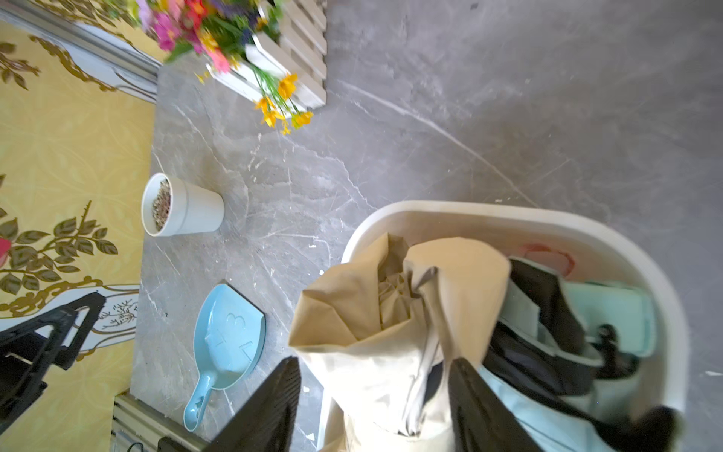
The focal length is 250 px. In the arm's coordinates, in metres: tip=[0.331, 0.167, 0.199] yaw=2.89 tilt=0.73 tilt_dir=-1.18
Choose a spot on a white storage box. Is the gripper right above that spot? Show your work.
White storage box: pixel (598, 248)
Going straight down, the gripper lands at: (378, 364)
Gap right in the picture ~ 0.086 m
Gap up in the picture ~ 0.044 m
Picture right, in the arm's axes = (cos(yaw), sin(yaw)) = (cos(2.89), sin(2.89)) = (-0.969, 0.249)
Picture up, in the arm's axes = (-sin(yaw), cos(yaw)) = (-0.249, -0.969)
Move = gap right * picture right + gap up * picture up = 0.086 * (-0.969, 0.249) + 0.044 * (-0.249, -0.969) = (-0.094, -0.021) m
Goal = tip + move = (0.331, 0.167) + (-0.094, -0.021) = (0.237, 0.146) m
Length of the move = sqrt((-0.094)**2 + (-0.021)**2) = 0.096 m
Lined up (within 0.02 m)? 0.096 >= 0.02, so no
